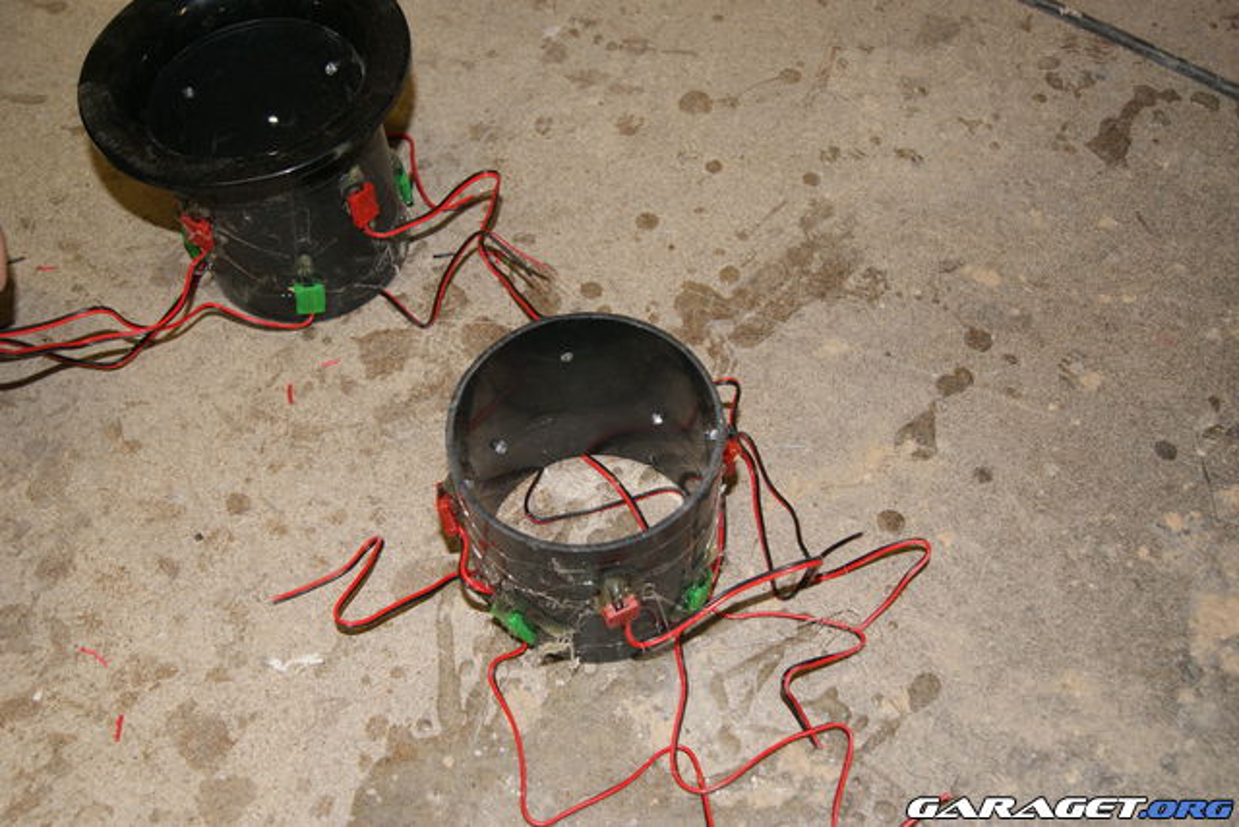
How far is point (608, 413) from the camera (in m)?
0.452
